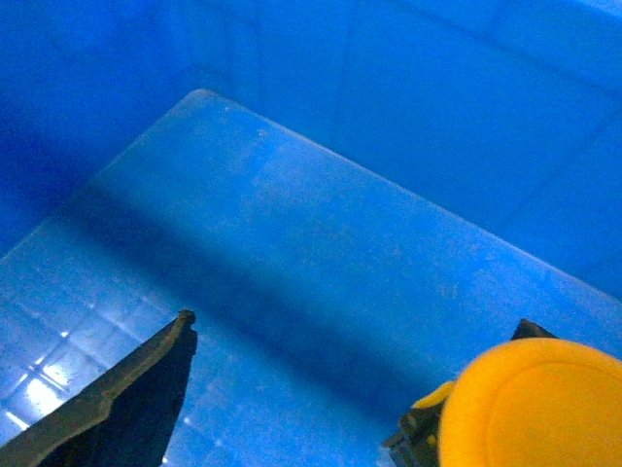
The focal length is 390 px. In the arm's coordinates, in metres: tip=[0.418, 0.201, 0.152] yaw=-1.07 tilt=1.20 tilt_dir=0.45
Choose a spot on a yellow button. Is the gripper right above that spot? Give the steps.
Yellow button: at (535, 410)
Spot straight below the gripper: (293, 444)
Gap right in the image ≈ 0.023 m
Gap up in the image ≈ -0.026 m, ignoring height (the point only appears above the landing spot because of the viewpoint)
Image right, in the arm's axes = (cos(yaw), sin(yaw)) = (cos(-1.07), sin(-1.07)) = (0.480, -0.877)
Image up, in the arm's axes = (-sin(yaw), cos(yaw)) = (0.877, 0.480)
Move = gap right × image right + gap up × image up = 0.023 × (0.480, -0.877) + (-0.026) × (0.877, 0.480) = (-0.012, -0.033) m
New position = tip + move = (0.418, 0.201) + (-0.012, -0.033) = (0.406, 0.168) m
Distance to move = √((-0.012)² + (-0.033)²) = 0.035 m
Lined up (within 0.02 m)? 0.035 ≥ 0.02, so no
